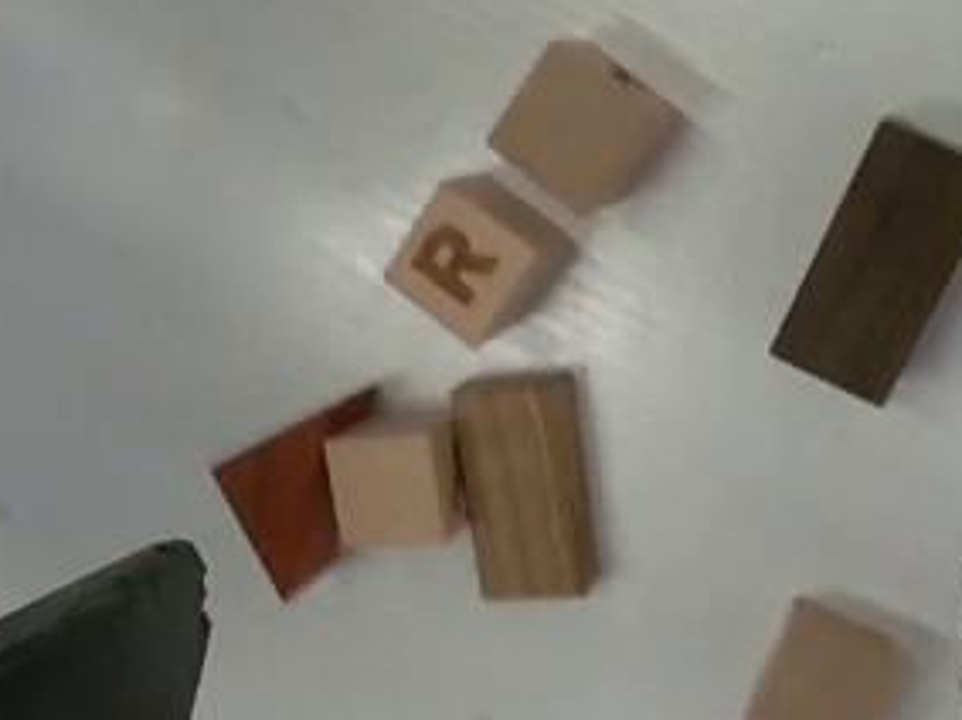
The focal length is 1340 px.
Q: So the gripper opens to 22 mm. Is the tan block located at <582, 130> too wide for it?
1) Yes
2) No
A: 1) Yes
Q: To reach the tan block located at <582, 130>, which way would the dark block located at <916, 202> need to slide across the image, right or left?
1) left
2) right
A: 1) left
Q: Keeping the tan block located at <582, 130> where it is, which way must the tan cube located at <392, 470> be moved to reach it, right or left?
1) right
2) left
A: 1) right
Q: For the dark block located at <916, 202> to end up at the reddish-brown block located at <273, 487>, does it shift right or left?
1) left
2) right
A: 1) left
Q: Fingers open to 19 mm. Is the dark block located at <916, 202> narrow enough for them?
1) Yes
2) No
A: 2) No
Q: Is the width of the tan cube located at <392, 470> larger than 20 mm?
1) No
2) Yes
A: 2) Yes
